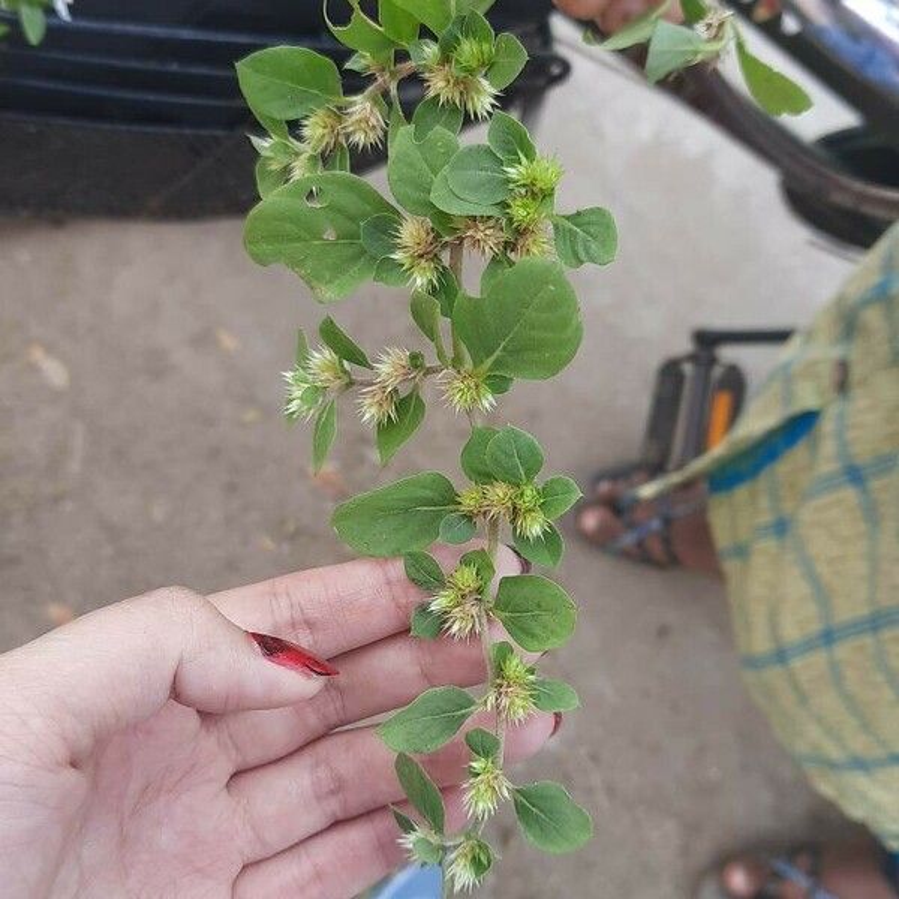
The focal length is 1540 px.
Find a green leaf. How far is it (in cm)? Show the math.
Location: (318, 231)
Opposite edges: (244, 231), (397, 213)
Size in pixels = sqrt((397 - 244)**2 + (231 - 213)**2) = 154 px
Physical size ~ 3.4 cm
Depth = focal length * physical size / size in pixels = 1540 * 3.4 / 154 = 34.0 cm
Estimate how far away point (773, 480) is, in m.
0.51
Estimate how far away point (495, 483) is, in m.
0.35
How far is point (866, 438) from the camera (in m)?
0.47
